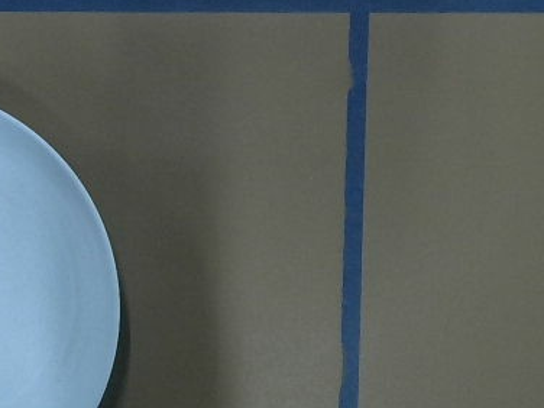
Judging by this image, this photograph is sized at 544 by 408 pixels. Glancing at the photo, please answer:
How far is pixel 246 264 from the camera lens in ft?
1.202

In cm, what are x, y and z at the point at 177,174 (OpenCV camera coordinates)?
(-5.2, -1.6, 36.2)

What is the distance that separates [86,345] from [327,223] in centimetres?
14.5

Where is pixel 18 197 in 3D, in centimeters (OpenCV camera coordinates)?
(-14.0, -0.3, 35.8)

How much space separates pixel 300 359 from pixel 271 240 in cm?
6.6

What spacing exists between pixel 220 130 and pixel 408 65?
0.344 feet

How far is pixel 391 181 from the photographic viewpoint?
36.3 cm

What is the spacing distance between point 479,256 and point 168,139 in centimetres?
17.5

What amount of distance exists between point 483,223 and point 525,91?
72 millimetres

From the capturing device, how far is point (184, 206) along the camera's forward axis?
0.364m

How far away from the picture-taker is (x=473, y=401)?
14.71 inches

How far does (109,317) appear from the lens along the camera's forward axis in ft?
1.142

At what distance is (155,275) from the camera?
1.205ft

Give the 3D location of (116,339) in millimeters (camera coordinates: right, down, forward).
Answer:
(-80, 69, 342)

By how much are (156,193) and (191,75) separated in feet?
0.219

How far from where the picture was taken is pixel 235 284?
0.368m

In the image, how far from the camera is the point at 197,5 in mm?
353

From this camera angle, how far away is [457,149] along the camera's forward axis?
1.187 ft
